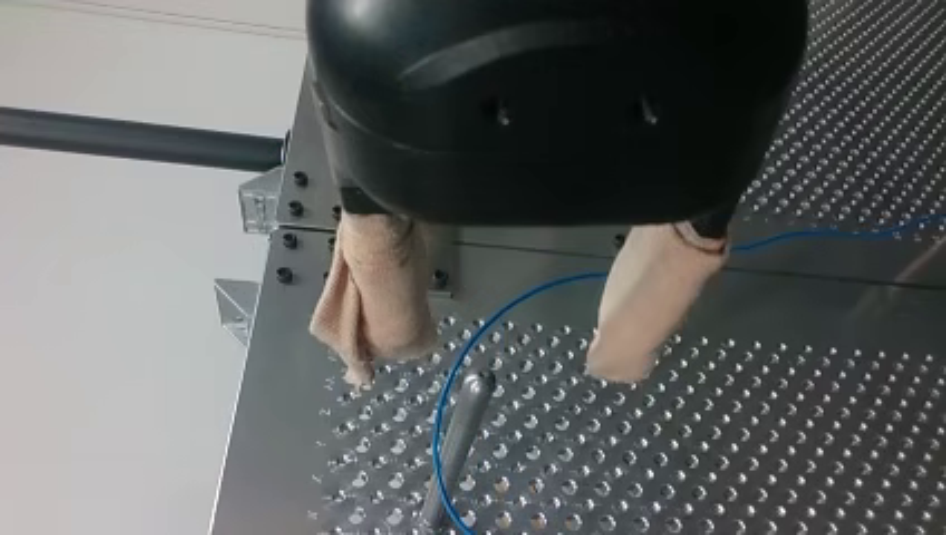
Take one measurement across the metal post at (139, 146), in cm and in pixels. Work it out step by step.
Real size ≈ 2.8 cm
Edges: (138, 160), (142, 124)
Size in the image = √((142 − 138)² + (160 − 124)²) = 36 px
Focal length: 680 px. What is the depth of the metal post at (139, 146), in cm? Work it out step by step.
Depth = focal length × real size / size in the image = 680 × 2.8 / 36 = 52.9 cm
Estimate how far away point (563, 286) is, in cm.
48.6
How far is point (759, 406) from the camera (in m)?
0.454
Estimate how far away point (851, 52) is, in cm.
76.3
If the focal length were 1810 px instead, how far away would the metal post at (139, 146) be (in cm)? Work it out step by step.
Depth = focal length × real size / size in the image = 1810 × 2.8 / 36 = 140.8 cm
